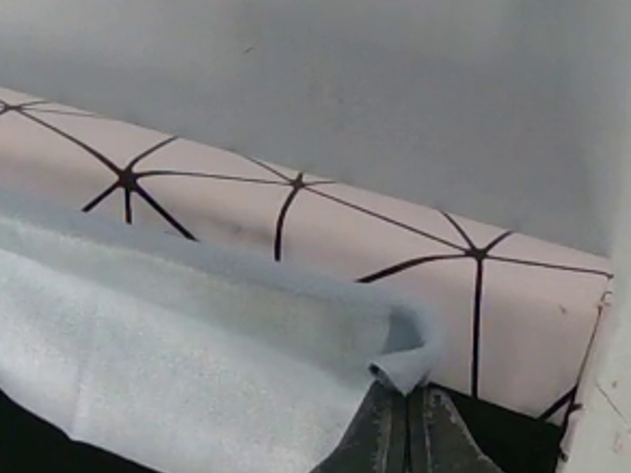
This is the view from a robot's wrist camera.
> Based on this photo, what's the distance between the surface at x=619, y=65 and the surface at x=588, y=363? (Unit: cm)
Around 5.1 cm.
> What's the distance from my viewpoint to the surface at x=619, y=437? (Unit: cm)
Roughly 15.2 cm from the viewpoint.
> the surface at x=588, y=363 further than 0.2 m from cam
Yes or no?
No
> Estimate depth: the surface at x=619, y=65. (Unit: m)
It's roughly 0.138 m from the lens.
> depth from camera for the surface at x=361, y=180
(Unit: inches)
That's 6.3 in.
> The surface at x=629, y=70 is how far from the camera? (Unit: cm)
About 13.8 cm from the camera.
